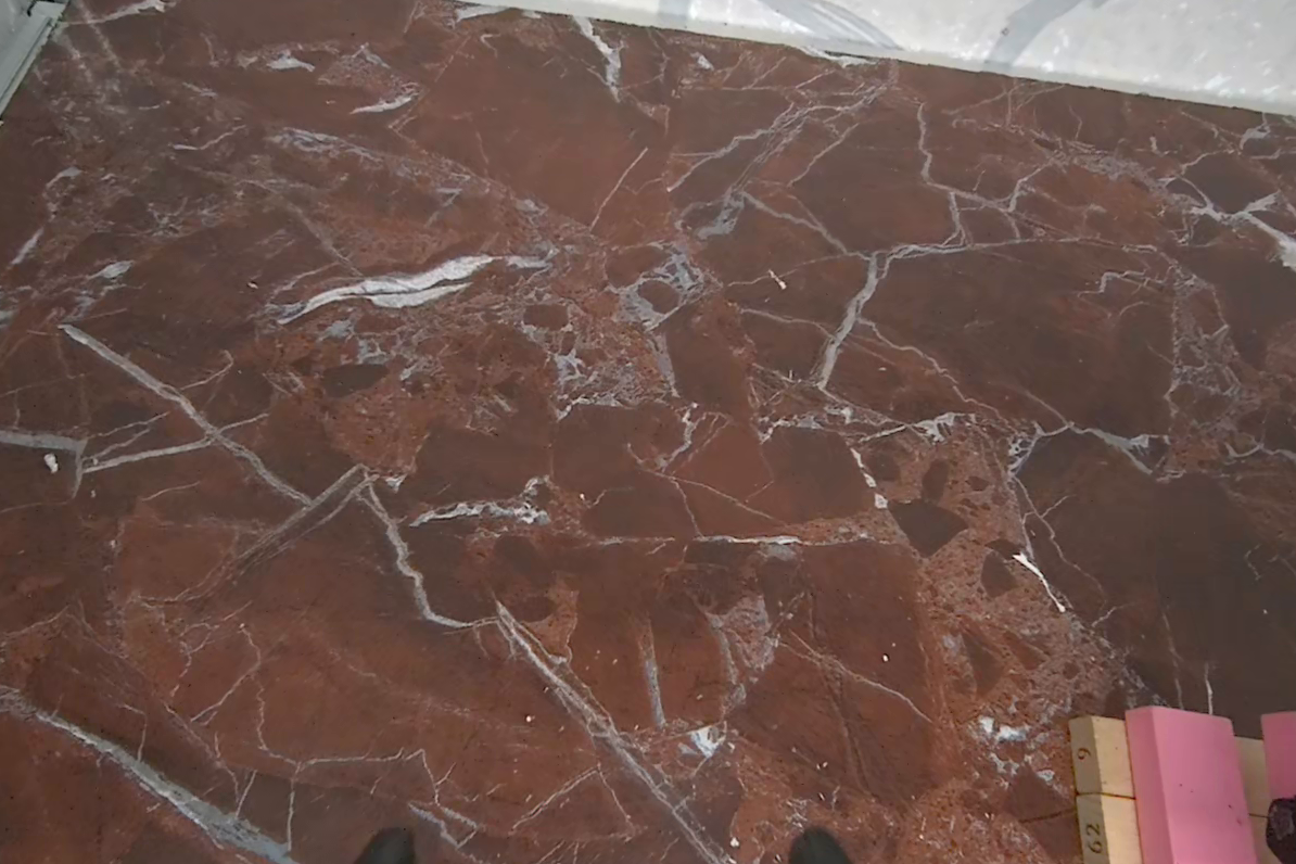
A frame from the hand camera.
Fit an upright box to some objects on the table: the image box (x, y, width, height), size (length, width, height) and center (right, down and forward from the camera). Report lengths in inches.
wooden block: [1069, 716, 65, 82]; [0.9, 0.6, 0.6]; [6.5, 4.4, 10.8] in

